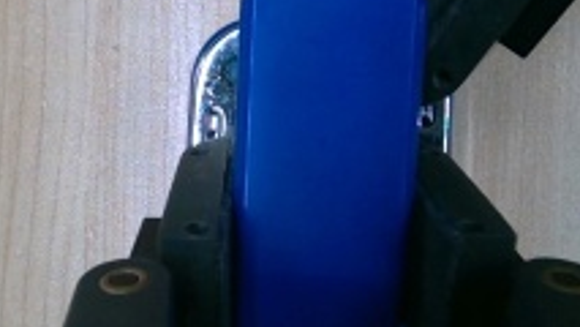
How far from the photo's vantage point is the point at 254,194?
0.069 meters

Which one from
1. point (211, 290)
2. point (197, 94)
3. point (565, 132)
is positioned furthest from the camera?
point (565, 132)

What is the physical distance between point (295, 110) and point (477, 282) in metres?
0.029

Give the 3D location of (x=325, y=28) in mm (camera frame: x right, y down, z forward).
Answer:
(4, -15, 67)

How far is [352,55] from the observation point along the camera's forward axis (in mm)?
68

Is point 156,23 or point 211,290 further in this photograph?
point 156,23

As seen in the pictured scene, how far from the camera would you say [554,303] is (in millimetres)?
64

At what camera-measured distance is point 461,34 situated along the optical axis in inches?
3.58

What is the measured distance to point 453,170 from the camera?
0.273ft

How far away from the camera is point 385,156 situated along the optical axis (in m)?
0.069

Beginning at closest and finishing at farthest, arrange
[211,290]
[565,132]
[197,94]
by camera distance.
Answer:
[211,290], [197,94], [565,132]

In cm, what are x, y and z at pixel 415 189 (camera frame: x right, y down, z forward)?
(1.5, 0.3, 7.2)

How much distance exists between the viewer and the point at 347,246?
0.070 m

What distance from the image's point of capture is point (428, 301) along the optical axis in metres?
0.074

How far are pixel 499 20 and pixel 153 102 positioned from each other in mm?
81

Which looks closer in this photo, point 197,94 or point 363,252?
point 363,252

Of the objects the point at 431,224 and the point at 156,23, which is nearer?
the point at 431,224

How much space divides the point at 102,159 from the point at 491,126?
91 mm

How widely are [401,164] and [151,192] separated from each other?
83 mm

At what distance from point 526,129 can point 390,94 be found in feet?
0.262

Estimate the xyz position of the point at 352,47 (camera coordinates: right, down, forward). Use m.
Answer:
(0.007, -0.013, 0.068)

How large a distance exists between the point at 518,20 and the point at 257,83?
47mm

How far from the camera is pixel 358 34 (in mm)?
67
